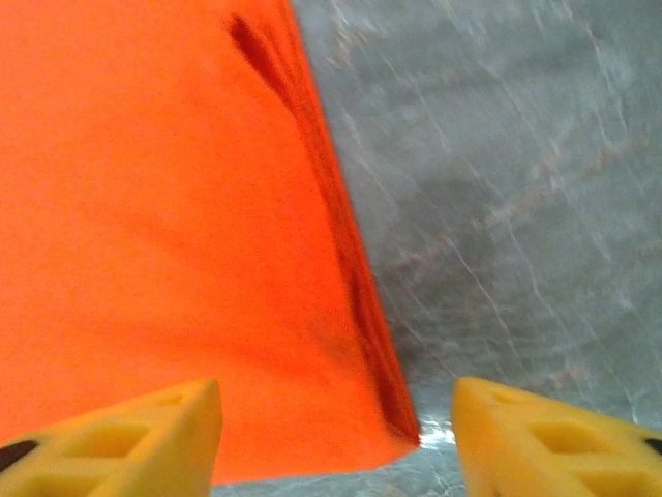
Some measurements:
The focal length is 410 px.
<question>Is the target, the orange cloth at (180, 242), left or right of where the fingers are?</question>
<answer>left</answer>
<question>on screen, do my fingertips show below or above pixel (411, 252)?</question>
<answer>below</answer>
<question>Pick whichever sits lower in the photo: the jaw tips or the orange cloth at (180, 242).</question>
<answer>the jaw tips</answer>
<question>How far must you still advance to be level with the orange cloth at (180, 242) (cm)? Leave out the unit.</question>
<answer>5.9</answer>
